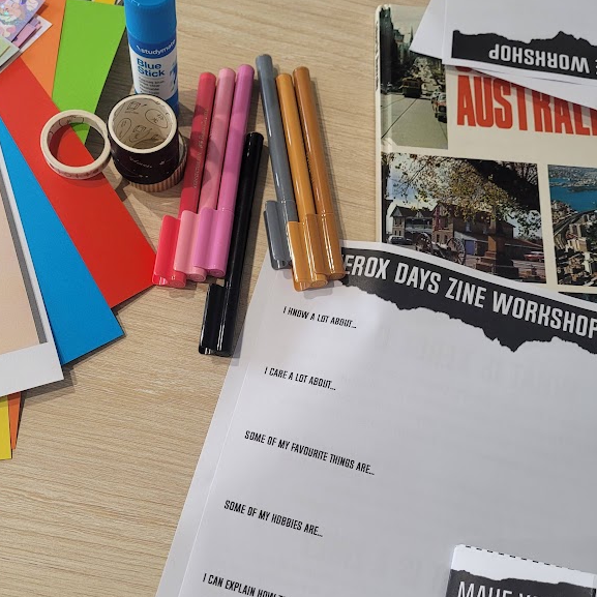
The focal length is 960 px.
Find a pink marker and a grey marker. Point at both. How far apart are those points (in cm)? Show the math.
Pink marker: pixel (209, 187), depth ≈ 55.3 cm
Grey marker: pixel (279, 171), depth ≈ 56.0 cm
Offset in the image plane ≈ 4.2 cm
Depth offset = 56.0 - 55.3 = 0.7 cm
Total distance = √(offset in the image plane² + depth offset²) = √(4.2² + 0.7²) = 4.3 cm
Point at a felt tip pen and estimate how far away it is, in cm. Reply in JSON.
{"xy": [234, 278], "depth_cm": 54.4}
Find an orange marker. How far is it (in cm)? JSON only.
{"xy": [303, 197], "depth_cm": 55.3}
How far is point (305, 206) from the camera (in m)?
0.550
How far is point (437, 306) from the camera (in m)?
0.543
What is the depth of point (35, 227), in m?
0.553
